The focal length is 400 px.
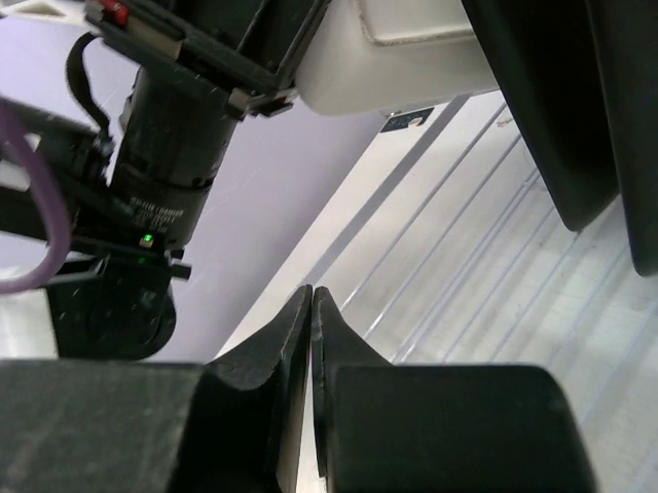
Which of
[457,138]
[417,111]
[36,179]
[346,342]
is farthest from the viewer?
[417,111]

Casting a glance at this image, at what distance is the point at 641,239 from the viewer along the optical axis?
0.584 ft

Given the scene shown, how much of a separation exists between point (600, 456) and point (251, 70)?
0.25 m

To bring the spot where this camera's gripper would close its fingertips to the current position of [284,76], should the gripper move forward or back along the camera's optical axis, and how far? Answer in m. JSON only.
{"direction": "forward", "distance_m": 0.042}

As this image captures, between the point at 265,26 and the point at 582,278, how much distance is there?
241 millimetres

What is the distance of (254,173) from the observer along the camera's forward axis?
0.63 metres

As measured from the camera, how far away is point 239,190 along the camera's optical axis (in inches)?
24.41

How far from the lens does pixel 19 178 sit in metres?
0.21

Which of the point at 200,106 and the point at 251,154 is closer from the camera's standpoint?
the point at 200,106

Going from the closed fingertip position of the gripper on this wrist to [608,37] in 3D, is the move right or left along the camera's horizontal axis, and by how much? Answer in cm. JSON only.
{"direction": "right", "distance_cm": 9.7}

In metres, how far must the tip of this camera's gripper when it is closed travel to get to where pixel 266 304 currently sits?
0.44

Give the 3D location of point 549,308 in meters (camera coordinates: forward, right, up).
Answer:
(0.263, 0.145, -0.037)

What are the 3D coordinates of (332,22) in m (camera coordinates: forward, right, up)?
(0.193, 0.002, 0.111)

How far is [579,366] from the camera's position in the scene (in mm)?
228

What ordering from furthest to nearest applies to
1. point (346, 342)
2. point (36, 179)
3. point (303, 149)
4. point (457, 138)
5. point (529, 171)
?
1. point (303, 149)
2. point (457, 138)
3. point (529, 171)
4. point (36, 179)
5. point (346, 342)

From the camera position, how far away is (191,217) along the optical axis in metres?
0.26

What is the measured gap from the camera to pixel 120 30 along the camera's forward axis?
185mm

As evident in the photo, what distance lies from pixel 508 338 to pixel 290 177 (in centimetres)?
46.5

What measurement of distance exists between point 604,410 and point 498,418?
8.97 inches

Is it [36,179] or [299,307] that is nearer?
[299,307]

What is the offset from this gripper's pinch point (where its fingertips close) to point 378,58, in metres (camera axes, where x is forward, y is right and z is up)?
(0.052, 0.031, 0.114)

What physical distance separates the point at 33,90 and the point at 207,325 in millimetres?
383

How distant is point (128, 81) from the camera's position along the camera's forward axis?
53.3 cm

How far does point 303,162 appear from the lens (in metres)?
0.66

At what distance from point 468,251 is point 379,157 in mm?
290

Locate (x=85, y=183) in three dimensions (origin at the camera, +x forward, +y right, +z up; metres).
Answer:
(0.221, -0.135, 0.038)

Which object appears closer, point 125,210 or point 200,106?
point 200,106
